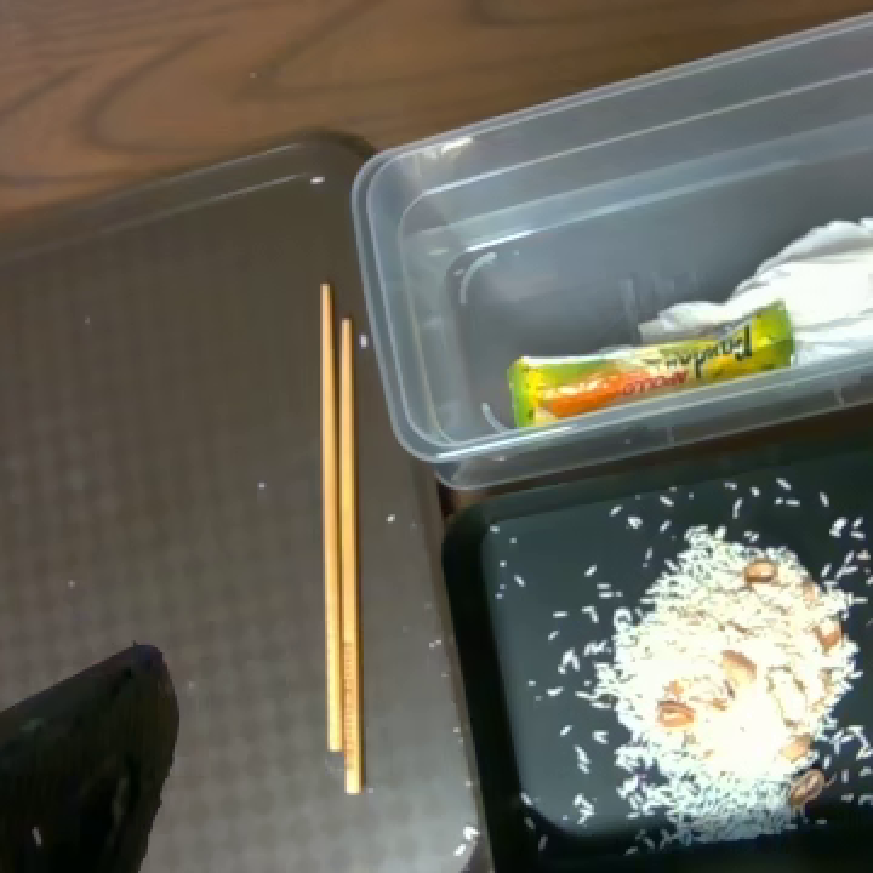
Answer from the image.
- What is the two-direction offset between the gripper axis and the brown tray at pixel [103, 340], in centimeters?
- 25.4 centimeters left, 6.4 centimeters down
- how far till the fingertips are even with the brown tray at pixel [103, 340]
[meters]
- 0.347 meters
